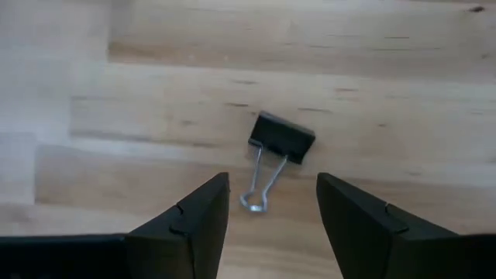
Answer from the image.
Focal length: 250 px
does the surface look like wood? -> Yes, it has the grain and plank pattern of light wood.
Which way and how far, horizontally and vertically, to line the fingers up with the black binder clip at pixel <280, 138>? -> 0.6 centimeters right and 0.6 centimeters up, roughly.
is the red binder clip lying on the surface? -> There's a binder clip on the surface, but it's black, not red.
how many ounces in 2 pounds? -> 32 ounces
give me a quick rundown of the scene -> A black binder clip with metal wire handles lies on a light wood-look surface. Two dark gripper fingers reach in from the bottom edge, and the image is a bit blurry with some glare on the surface.
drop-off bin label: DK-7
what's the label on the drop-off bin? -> The drop-off bin is labelled DK-7.
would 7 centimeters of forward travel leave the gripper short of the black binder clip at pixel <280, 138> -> Nope.
